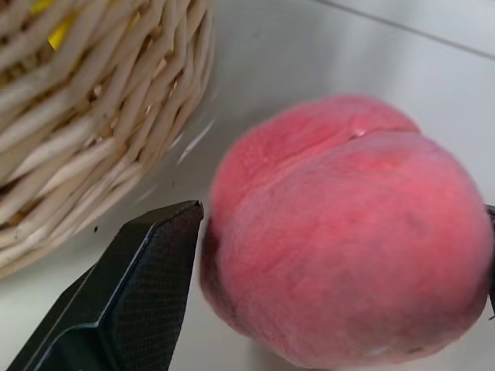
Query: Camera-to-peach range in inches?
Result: 3 inches
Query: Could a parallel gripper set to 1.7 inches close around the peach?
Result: No
